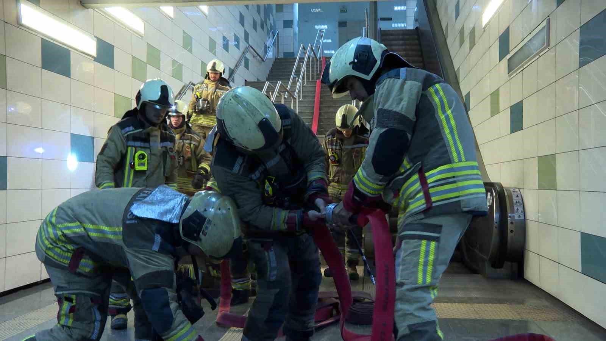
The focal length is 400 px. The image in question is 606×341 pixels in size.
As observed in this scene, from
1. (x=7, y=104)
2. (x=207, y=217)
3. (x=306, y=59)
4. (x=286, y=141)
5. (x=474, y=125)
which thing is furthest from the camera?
(x=306, y=59)

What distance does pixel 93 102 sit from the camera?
4719 mm

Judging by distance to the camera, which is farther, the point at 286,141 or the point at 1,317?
the point at 1,317

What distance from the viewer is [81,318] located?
5.90 feet

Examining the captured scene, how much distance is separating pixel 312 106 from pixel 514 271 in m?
6.00

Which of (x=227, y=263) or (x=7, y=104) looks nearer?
(x=227, y=263)

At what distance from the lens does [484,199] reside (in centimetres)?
163

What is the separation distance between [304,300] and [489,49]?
13.5ft

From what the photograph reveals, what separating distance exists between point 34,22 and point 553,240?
205 inches

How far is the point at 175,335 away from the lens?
1554 millimetres

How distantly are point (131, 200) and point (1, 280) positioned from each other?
2788 millimetres

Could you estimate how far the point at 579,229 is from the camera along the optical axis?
306 cm

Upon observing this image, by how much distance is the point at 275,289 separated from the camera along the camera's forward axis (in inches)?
79.3

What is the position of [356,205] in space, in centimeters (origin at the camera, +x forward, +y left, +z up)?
(185, -24, -16)

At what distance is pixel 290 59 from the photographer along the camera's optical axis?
14250 mm

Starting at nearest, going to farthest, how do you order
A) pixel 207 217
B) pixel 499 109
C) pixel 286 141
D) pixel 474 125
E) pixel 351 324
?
1. pixel 207 217
2. pixel 286 141
3. pixel 351 324
4. pixel 499 109
5. pixel 474 125

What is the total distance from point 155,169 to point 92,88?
2060 millimetres

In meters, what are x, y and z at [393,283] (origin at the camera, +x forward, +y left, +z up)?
(1.66, -0.37, -0.46)

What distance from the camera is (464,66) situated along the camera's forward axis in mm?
6000

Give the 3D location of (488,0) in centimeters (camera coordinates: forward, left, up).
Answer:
(496, -228, 209)

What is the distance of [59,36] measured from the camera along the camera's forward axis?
4.23m

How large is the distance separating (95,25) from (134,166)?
8.23 feet

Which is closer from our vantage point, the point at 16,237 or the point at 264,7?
the point at 16,237
